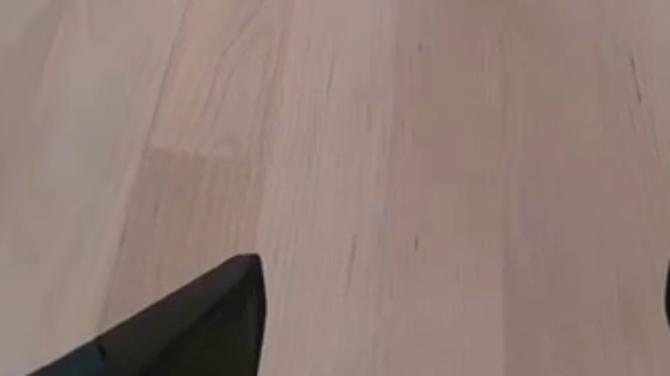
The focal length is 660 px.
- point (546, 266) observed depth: 25.2 centimeters
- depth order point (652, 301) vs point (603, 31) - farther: point (603, 31)
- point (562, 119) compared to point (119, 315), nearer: point (119, 315)
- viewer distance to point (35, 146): 26.0 centimeters
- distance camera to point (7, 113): 26.5 centimeters
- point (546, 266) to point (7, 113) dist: 21.5 centimeters
